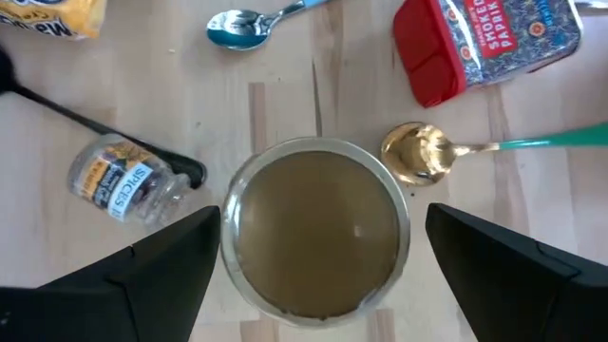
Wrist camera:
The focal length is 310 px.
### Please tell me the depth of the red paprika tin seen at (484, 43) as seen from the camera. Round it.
around 17 cm

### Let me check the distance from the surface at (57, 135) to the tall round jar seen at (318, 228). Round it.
around 20 cm

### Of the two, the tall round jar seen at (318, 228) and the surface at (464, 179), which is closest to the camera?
the tall round jar seen at (318, 228)

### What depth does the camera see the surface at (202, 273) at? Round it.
around 9 cm

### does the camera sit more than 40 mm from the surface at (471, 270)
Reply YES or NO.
YES

